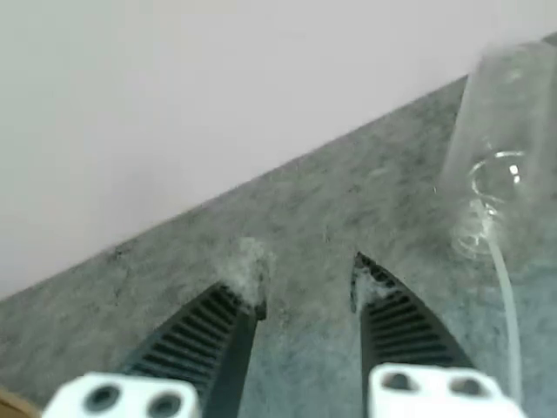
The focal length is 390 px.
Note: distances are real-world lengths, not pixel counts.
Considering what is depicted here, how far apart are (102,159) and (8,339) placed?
12.7 cm

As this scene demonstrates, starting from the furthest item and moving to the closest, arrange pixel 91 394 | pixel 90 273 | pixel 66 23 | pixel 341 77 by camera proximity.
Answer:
pixel 90 273 > pixel 341 77 > pixel 66 23 > pixel 91 394

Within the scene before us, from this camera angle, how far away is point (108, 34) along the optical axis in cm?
18.1

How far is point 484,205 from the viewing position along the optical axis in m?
0.180

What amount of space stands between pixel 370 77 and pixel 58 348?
0.767ft

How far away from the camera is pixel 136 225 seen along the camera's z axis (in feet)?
0.841

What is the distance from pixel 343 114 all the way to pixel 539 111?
103mm

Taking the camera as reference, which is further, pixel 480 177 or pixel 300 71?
pixel 300 71

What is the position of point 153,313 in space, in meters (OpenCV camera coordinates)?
(-0.066, 0.056, 0.210)

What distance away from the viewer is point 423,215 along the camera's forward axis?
0.188 meters

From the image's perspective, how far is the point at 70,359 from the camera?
0.211 m

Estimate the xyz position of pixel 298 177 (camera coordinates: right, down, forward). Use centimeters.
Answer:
(1.2, -1.9, 23.9)

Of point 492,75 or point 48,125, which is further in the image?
point 492,75

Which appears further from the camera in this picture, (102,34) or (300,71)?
(300,71)

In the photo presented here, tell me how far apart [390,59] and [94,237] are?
0.212 metres

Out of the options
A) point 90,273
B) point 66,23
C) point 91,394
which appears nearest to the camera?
point 91,394

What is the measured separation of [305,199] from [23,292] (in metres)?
0.201

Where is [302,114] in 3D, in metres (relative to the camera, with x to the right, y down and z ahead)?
(0.015, -0.056, 0.234)

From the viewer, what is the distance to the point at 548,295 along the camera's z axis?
0.146m

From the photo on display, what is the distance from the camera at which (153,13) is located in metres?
0.180

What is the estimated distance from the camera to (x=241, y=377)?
10.7 centimetres

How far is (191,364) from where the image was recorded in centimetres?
8.8

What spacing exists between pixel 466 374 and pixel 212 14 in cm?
18.0
